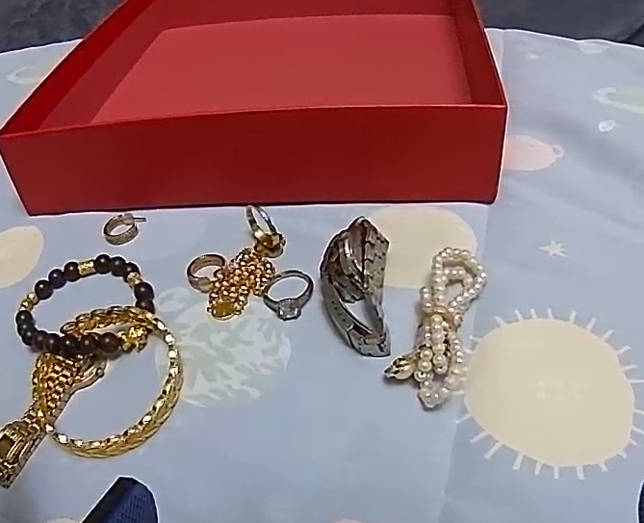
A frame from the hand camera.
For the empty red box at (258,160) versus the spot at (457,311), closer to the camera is the spot at (457,311).
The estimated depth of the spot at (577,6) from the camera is 734 mm.
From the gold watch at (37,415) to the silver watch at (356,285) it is 131 mm.
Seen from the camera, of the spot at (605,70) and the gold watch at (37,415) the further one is the spot at (605,70).
